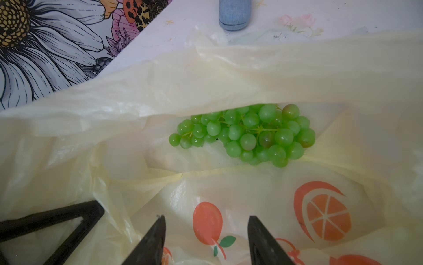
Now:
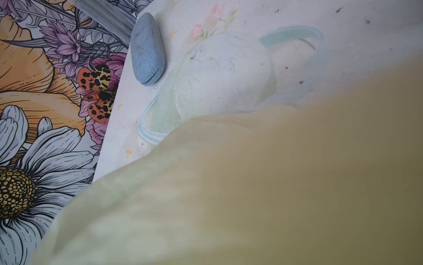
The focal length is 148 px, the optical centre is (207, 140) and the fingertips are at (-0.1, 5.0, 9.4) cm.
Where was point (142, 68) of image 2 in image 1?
[233, 11]
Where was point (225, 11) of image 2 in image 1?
[315, 24]
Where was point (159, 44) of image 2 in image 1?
[250, 4]
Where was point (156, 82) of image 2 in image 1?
[232, 31]
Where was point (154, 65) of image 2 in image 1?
[244, 17]
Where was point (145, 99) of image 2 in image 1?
[211, 37]
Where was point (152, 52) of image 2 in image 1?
[247, 6]
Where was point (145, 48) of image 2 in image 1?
out of view
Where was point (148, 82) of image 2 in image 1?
[229, 26]
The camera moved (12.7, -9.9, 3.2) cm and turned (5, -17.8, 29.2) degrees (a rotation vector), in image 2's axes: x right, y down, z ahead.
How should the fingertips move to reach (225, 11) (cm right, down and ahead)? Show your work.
In image 1: (315, 24)
Lens distortion: small, but non-square pixels can throw off triangulation
Estimated depth: about 19.3 cm
Right of the camera: about 2.4 cm
Down from the camera: about -15.7 cm
From the fingertips = (right, down, depth) - fingertips = (2.4, -15.7, 19.3) - (-0.1, 5.0, 9.4) = (2.5, -20.7, 9.9) cm
Would closing now pinch that exact spot? no
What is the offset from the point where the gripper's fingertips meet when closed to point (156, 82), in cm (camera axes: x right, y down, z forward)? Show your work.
In image 1: (232, 31)
Lens distortion: small
With the camera's turn undone = (232, 31) rotated by (-5, 17.8, -29.2) degrees = (223, 36)
Parallax in x = 223 - 156 = 67 px
Pixels from centre = 223 - 207 = 16 px
Depth = (focal length * move right - pixels from centre * move ahead) / parallax = (148 * 12.7 - 16 * 3.2) / 67 = (1879.6 - 51.2) / 67 = 1828.4 / 67 = 27.3 cm
Right of the camera: about -9.3 cm
Down from the camera: about -9.9 cm
From the fingertips = (right, down, depth) - fingertips = (-9.3, -9.9, 27.3) - (-0.1, 5.0, 9.4) = (-9.2, -14.9, 17.9) cm
Would closing now pinch that exact spot? no
